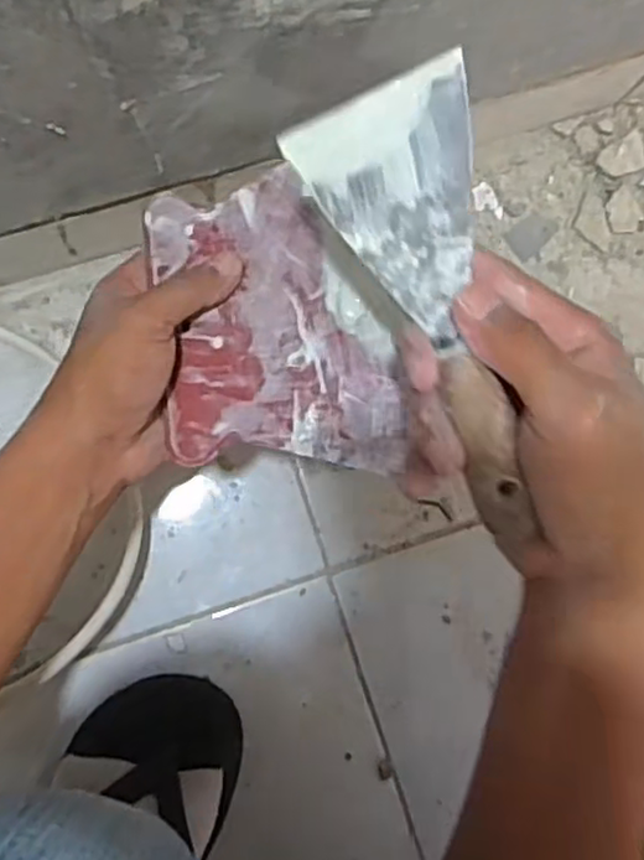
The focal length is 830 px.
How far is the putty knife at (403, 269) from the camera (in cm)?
31.0
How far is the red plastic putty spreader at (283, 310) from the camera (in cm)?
40.3
